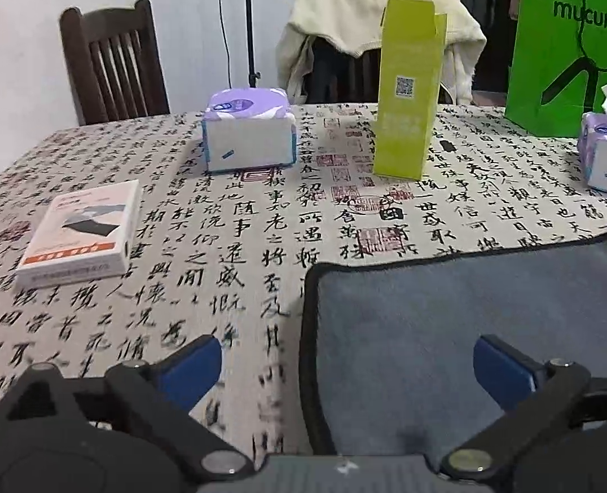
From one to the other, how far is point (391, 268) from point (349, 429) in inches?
5.34

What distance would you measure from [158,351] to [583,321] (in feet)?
0.86

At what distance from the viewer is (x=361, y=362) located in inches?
8.34

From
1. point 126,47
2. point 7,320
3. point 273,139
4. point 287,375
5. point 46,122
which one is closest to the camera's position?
point 287,375

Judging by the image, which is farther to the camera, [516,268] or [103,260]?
[103,260]

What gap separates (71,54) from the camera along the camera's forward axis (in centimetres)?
71.7

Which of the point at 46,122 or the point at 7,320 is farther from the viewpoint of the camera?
the point at 46,122

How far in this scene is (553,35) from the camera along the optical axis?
1.581ft

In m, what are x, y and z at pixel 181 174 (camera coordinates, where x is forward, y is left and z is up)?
(0.474, 0.144, 0.083)

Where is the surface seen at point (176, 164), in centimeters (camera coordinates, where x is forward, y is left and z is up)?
(49.6, 15.8, 9.9)

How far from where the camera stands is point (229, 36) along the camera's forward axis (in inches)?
64.72

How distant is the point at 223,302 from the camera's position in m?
0.28

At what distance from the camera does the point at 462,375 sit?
7.81 inches

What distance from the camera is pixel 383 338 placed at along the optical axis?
227 millimetres

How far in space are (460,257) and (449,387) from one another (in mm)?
128

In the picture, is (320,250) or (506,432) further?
(320,250)

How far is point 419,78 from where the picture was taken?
0.37 m

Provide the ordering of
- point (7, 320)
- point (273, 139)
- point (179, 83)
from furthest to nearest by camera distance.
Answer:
point (179, 83)
point (273, 139)
point (7, 320)

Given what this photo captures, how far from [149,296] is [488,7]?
3262 mm

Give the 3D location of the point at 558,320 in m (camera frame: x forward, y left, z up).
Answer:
(0.218, -0.152, -0.046)

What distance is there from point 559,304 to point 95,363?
295 mm

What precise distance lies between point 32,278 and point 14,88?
0.50 metres

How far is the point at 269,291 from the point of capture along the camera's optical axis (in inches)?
11.48
